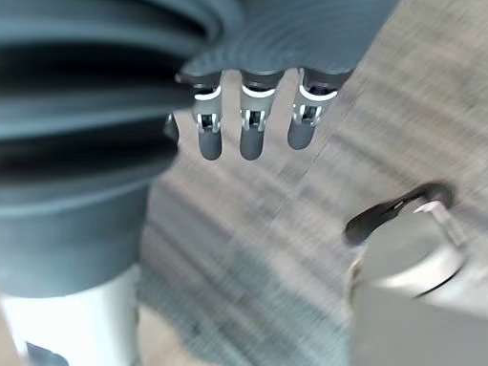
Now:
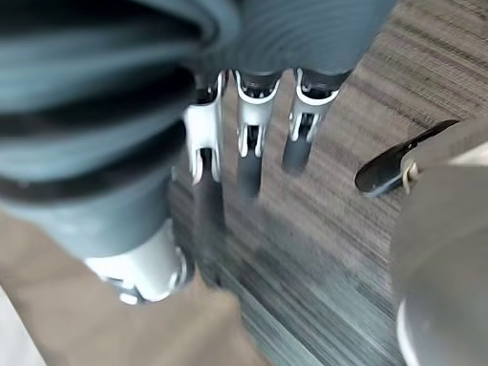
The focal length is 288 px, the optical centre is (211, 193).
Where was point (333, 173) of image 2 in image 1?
[322, 222]
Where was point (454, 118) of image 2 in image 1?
[437, 180]
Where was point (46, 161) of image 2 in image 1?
moved
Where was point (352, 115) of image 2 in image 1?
[339, 168]
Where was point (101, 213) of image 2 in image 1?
moved
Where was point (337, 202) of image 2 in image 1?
[325, 253]
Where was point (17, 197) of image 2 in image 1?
on the gripper
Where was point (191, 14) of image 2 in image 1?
on the gripper
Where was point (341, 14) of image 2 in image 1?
on the gripper
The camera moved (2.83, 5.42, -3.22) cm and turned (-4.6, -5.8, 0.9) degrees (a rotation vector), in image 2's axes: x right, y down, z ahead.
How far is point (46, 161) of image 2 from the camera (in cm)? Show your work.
Match in image 1: it moved, so can't triangulate
Depth ≈ 5.3 cm
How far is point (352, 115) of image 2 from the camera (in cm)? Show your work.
Match in image 1: (339, 168)
Lens distortion: small
With the camera's turn undone = (339, 168) rotated by (4.6, 5.8, -0.9) degrees = (377, 140)
Shift in x = 377 − 352 = 25 px
Pixels from centre = 377 − 211 = 166 px
Depth = (focal length × move right − pixels from centre × move ahead) / shift = (288 × 2.83 − 166 × (-3.22)) / 25 = (815.04 − (-534.52)) / 25 = 1349.56 / 25 = 54.0 cm
